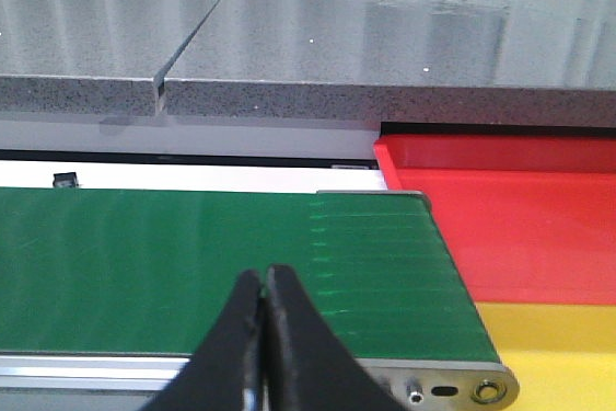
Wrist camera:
Say someone nudges the red tray @ (524, 205) straight toward the middle of the picture. Would it slide right or left?

left

Which side should I shove the red tray @ (524, 205) from, left or right, so it slides out of the frame across the closer side edge?

left

